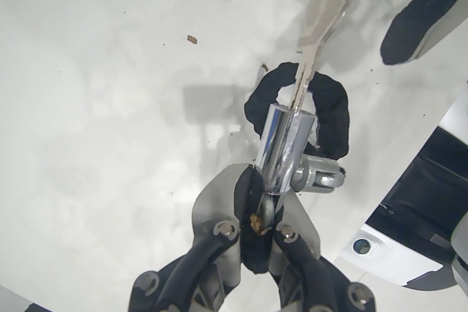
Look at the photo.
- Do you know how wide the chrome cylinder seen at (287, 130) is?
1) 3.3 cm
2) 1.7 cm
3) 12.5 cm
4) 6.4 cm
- 2
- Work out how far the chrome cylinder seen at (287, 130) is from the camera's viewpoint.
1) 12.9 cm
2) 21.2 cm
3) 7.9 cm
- 3
